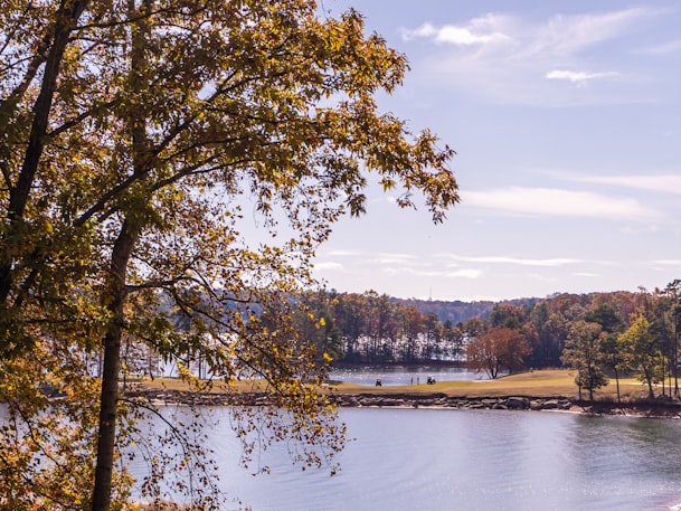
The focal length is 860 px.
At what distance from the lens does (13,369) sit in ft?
45.1

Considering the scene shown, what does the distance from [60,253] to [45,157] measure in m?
4.38

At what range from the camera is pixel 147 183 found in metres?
13.6

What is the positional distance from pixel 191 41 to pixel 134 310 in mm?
5258

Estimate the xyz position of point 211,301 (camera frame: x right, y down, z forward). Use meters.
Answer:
(-2.28, 0.83, 15.73)

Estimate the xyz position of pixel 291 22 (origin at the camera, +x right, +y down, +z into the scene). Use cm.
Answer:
(-81, -392, 1481)

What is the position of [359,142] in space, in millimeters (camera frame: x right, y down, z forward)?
(343, -1973, 15175)

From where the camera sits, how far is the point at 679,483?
6072 cm

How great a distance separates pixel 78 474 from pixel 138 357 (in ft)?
8.78

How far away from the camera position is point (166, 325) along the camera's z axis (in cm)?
1299

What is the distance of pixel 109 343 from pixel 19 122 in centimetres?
405

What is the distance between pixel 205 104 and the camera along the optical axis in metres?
14.3

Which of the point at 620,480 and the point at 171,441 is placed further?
the point at 620,480

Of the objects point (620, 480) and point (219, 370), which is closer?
point (219, 370)

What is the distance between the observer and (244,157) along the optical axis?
14.7m

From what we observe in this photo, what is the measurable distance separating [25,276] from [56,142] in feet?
9.59

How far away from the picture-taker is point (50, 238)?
12452 mm

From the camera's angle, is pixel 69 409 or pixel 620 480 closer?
pixel 69 409

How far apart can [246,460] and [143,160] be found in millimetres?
5941

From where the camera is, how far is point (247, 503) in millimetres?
56540

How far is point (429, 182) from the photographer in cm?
1557
